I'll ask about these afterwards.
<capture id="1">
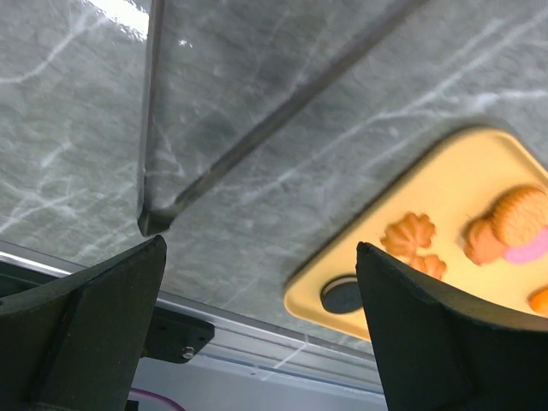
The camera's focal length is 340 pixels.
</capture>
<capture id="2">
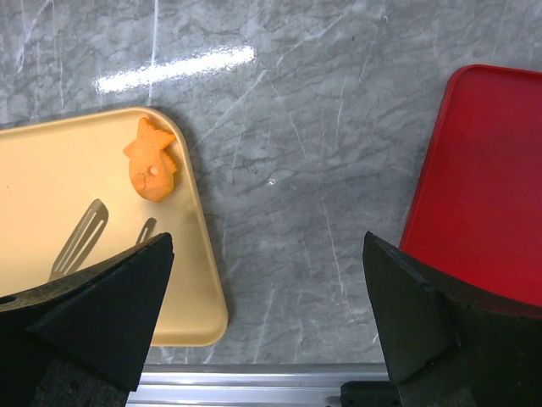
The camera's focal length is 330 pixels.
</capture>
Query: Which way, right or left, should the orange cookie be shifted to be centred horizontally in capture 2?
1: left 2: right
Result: 2: right
